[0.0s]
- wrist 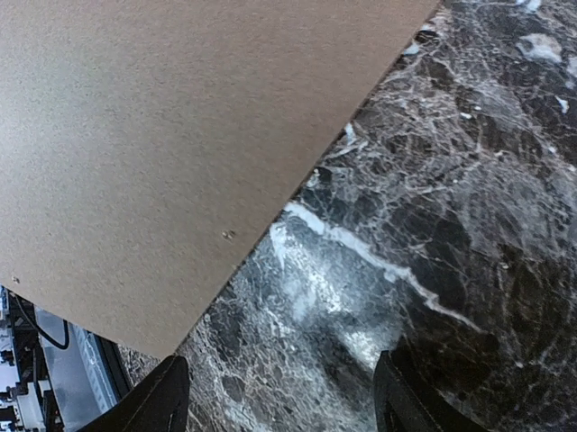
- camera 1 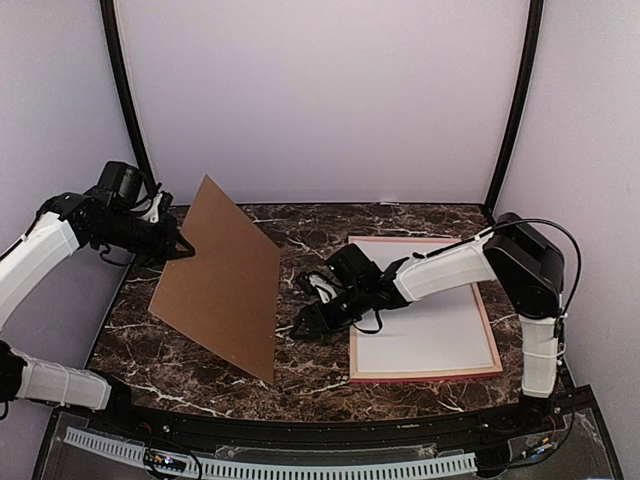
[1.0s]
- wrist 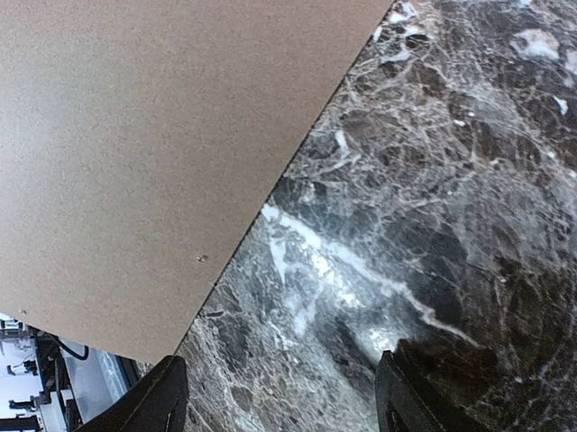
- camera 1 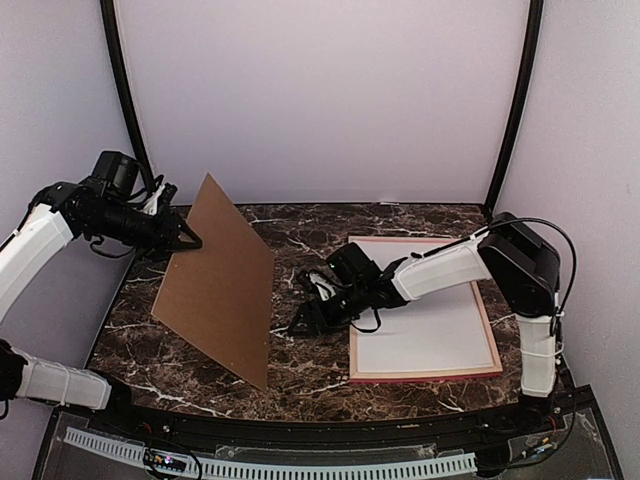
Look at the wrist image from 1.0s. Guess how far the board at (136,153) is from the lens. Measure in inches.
It's about 4.7 inches away.
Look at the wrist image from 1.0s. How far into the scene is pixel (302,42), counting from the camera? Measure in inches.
Roughly 4.2 inches from the viewpoint.
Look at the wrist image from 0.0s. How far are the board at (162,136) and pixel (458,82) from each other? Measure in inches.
4.5 inches or so.
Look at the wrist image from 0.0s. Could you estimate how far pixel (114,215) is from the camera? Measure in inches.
About 5.1 inches from the camera.
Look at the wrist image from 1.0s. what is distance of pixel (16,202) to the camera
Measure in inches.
4.6 inches, roughly.
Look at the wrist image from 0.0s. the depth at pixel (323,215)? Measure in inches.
Roughly 4.7 inches from the viewpoint.
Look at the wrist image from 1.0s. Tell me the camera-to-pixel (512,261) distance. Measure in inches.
Pixel (512,261) sits about 2.8 inches away.
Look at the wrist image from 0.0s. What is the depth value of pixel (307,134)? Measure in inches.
Around 4.7 inches.
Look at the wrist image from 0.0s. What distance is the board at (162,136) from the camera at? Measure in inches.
Estimated at 4.6 inches.
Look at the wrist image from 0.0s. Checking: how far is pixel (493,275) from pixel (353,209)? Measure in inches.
It's about 2.2 inches.
